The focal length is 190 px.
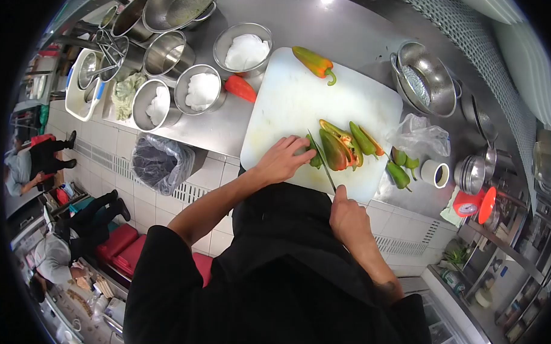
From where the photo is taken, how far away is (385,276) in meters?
0.274

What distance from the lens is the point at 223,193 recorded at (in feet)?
1.275

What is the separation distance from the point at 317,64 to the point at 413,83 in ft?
1.023

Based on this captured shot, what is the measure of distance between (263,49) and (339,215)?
0.437 m

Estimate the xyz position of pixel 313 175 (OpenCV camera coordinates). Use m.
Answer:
(0.102, 0.010, 0.490)

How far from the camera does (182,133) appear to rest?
1.550 feet

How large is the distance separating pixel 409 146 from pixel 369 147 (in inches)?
4.78

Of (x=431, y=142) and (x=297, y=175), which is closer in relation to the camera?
(x=431, y=142)

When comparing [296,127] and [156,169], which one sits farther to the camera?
[156,169]

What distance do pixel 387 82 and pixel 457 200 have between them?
1.976 ft

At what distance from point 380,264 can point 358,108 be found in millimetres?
379

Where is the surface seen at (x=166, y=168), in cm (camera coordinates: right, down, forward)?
(-66.9, -2.5, 100.5)

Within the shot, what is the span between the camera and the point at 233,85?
1.374 ft

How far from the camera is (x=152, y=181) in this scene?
34.61 inches

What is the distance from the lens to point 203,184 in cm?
144.2

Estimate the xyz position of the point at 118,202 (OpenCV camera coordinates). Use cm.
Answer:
(-180.4, 31.8, 153.9)

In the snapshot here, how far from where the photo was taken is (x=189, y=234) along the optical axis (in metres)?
0.329

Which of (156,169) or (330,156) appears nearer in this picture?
(330,156)

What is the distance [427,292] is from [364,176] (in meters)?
2.473

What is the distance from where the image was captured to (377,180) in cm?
47.4

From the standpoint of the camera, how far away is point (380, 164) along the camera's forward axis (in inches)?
18.38

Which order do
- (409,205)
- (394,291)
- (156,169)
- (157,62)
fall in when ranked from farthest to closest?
(156,169)
(409,205)
(157,62)
(394,291)

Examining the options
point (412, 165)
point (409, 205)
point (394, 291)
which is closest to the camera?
point (394, 291)
